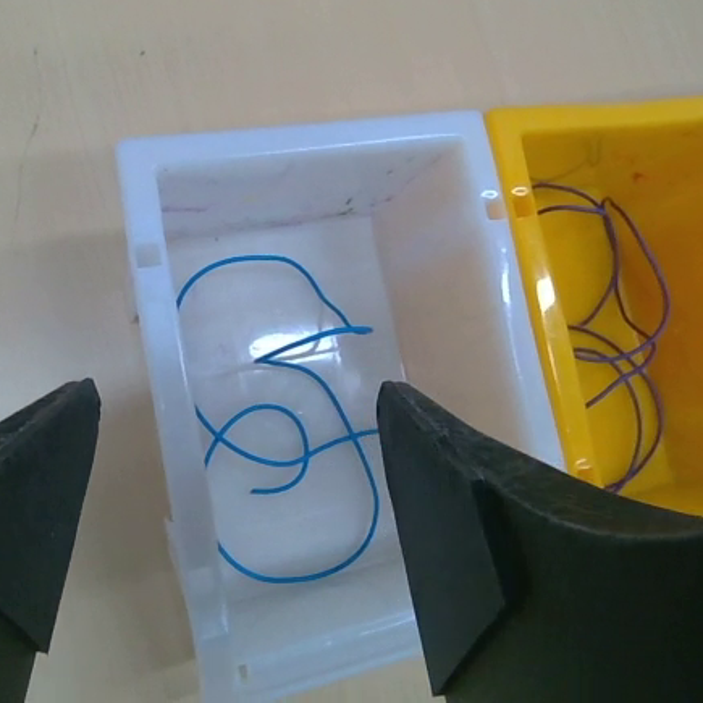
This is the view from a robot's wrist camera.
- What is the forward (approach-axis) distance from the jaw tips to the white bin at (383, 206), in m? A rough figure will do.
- 0.12m
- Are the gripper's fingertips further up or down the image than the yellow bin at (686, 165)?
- Down
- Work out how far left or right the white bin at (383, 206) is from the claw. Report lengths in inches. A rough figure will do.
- Right by 2in
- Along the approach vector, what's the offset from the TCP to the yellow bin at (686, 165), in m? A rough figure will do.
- 0.13m
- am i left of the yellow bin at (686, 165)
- Yes
